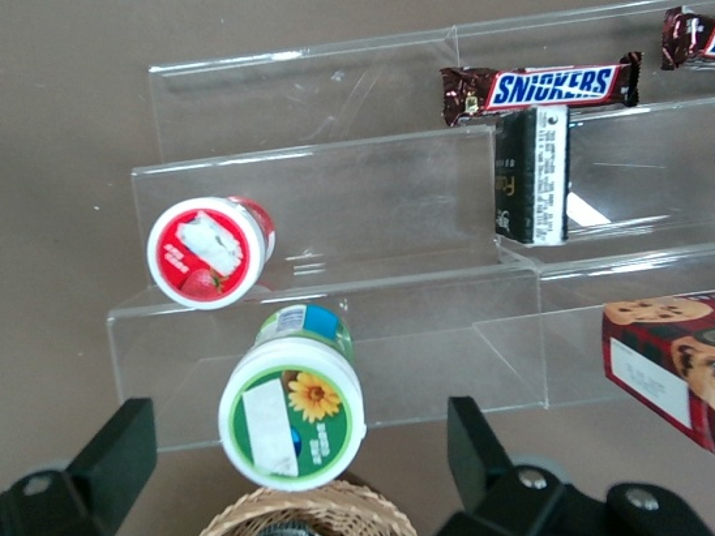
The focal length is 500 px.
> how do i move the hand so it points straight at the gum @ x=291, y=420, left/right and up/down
6mm left; 20mm down.
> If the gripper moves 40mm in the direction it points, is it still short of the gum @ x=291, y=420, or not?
Nope.
